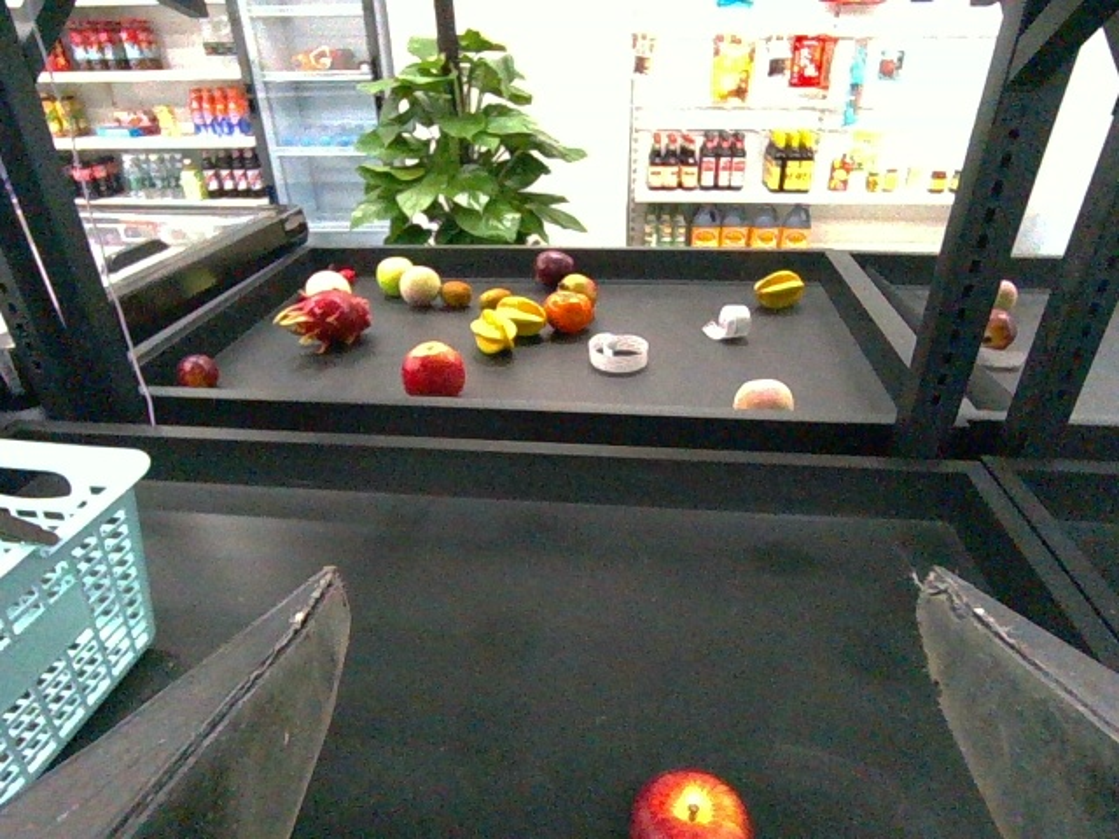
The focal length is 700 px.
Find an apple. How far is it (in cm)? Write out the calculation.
Location: (693, 808)
Opposite edges: (633, 804), (743, 804)
Size in the image = 743 - 633 = 110 px
Actual size ≈ 7.1 cm
Depth = focal length × actual size / size in the image = 700 × 7.1 / 110 = 45.2 cm
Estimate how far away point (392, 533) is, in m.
0.79
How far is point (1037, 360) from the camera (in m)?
0.77
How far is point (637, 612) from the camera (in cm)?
67.5
